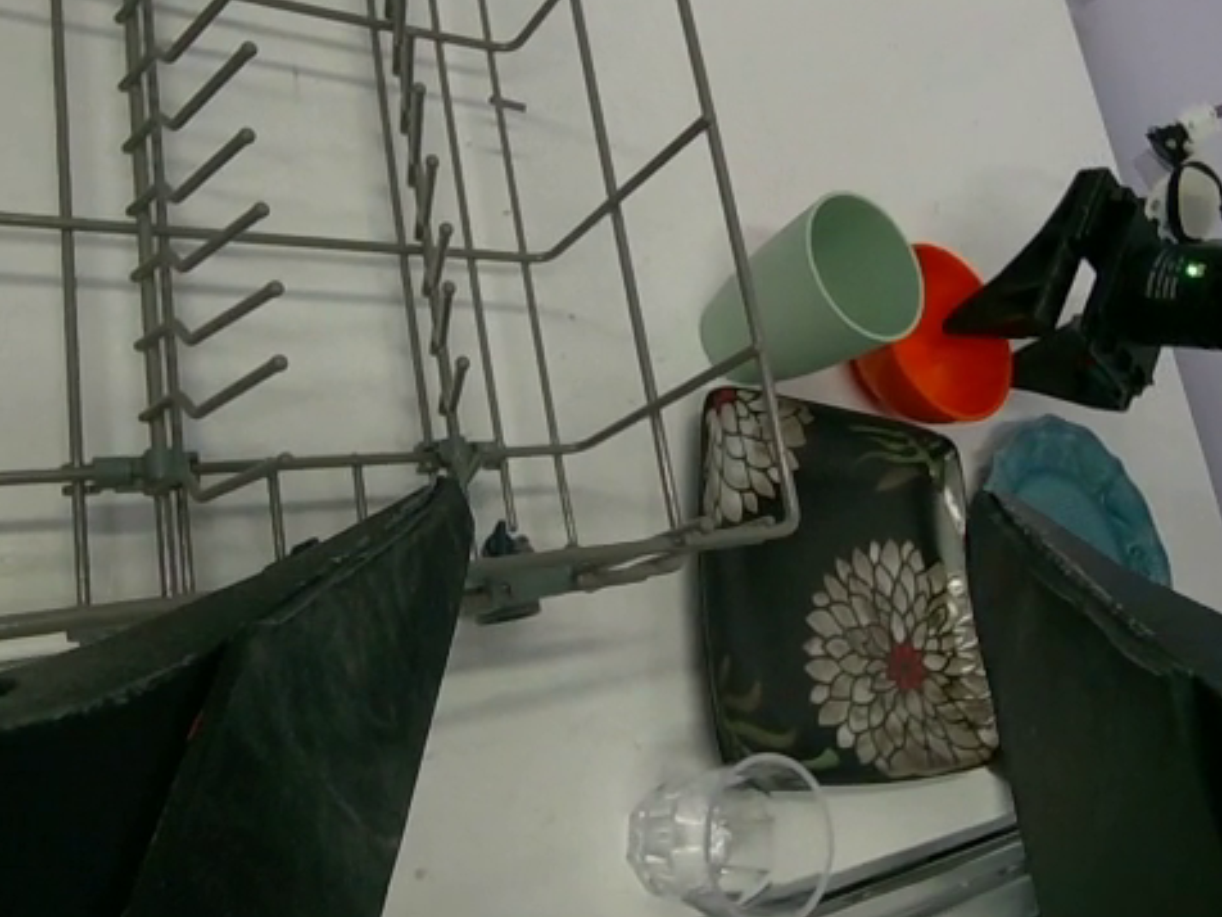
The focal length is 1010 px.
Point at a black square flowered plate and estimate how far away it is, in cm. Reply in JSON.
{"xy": [845, 669], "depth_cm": 52.1}
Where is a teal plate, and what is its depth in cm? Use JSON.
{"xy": [1056, 468], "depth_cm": 69.3}
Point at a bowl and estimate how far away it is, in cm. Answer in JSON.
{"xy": [930, 378], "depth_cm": 60.7}
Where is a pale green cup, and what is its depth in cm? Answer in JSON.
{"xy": [804, 288], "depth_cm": 46.8}
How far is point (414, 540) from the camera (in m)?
0.127
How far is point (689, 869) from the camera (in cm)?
42.9
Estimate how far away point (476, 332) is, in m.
0.462
